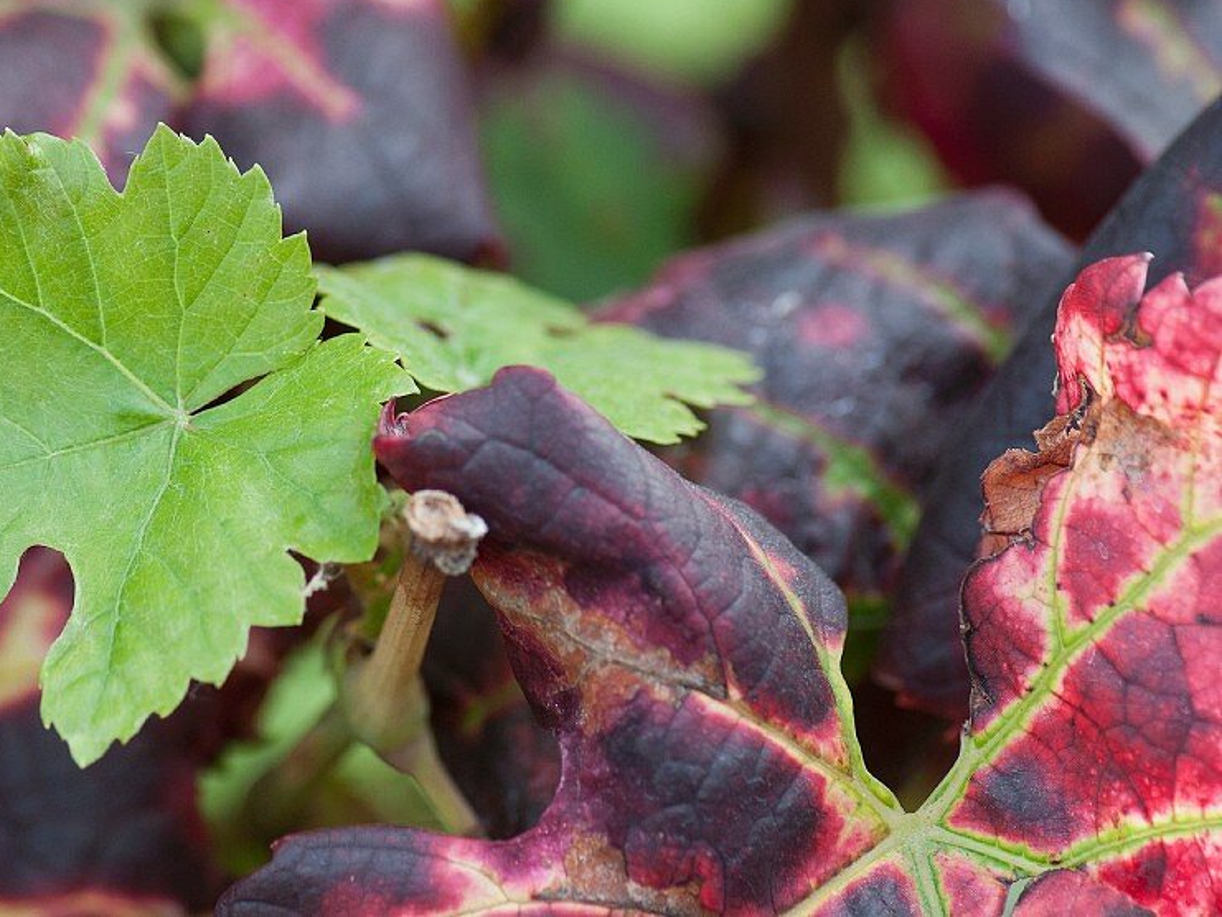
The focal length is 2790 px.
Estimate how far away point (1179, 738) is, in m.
0.24
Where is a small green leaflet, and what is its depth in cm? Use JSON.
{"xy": [78, 411], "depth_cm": 24.4}
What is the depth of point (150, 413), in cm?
24.5
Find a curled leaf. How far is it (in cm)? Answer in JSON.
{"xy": [530, 333], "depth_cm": 27.3}
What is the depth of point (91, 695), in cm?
23.1
